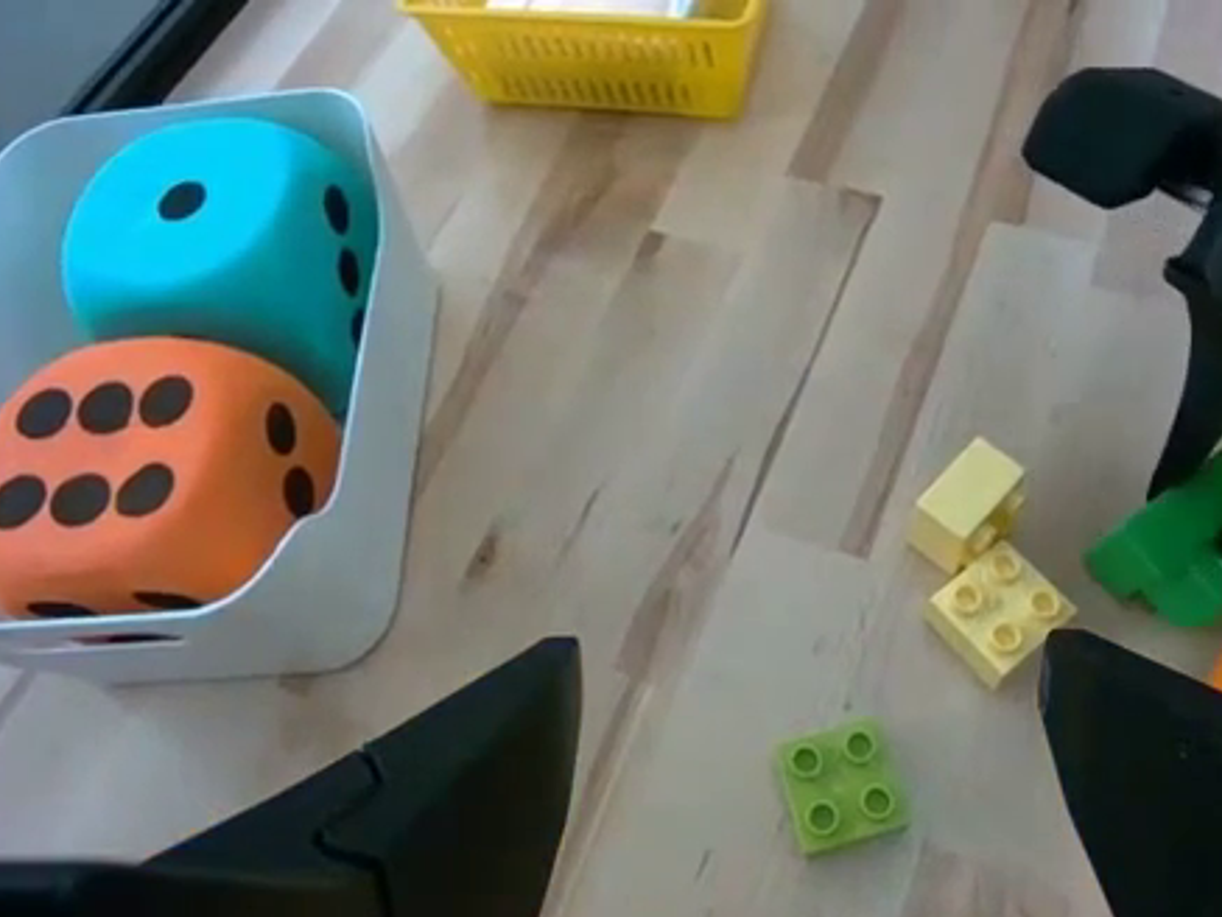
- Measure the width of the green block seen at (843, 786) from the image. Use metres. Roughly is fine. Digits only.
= 0.03
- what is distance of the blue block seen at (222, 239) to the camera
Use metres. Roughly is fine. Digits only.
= 0.28
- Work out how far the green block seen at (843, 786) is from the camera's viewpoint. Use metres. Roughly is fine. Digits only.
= 0.26
